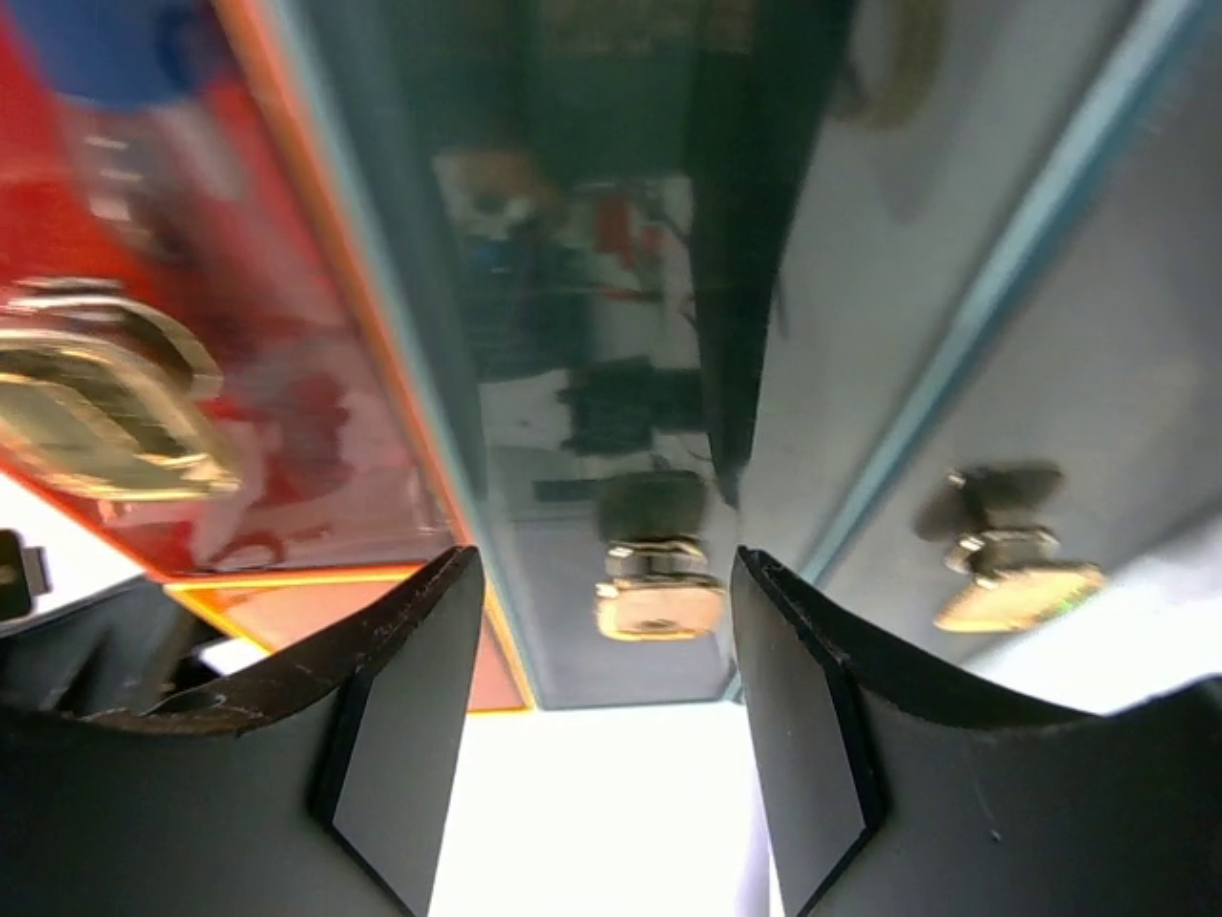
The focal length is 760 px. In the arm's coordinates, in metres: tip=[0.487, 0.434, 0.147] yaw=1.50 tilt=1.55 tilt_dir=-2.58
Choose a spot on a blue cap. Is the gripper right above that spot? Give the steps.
Blue cap: pixel (128, 56)
Spot straight below the gripper: (1000, 557)
Error right in the picture ≈ 0.084 m (measured parallel to the ground, though from here the point appears left of the landing spot)
Error up in the picture ≈ 0.051 m
Picture right, in the arm's axes = (cos(yaw), sin(yaw)) = (cos(1.50), sin(1.50)) = (0.071, 0.997)
Picture up, in the arm's axes = (-sin(yaw), cos(yaw)) = (-0.997, 0.071)
Move = error right * picture right + error up * picture up = 0.084 * (0.071, 0.997) + 0.051 * (-0.997, 0.071) = (-0.045, 0.087) m
Goal = tip + move = (0.487, 0.434) + (-0.045, 0.087) = (0.442, 0.521) m
Distance to move = sqrt((-0.045)^2 + 0.087^2) = 0.098 m
Lined up (within 0.02 m)? 0.098 >= 0.02, so no
